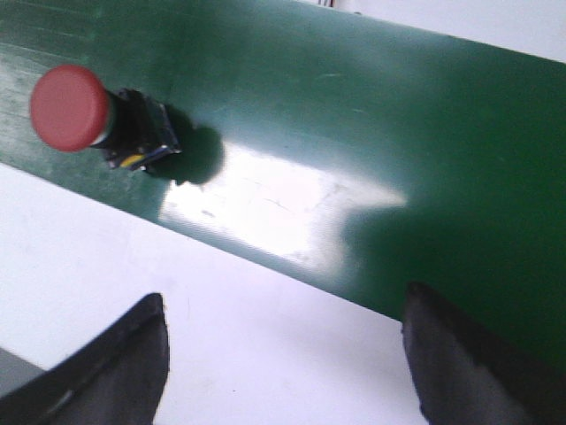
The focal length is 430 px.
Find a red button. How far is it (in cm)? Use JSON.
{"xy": [69, 106], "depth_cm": 17.2}
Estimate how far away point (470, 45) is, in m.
0.221
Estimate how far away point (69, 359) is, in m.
0.080
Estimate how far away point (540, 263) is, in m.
0.212
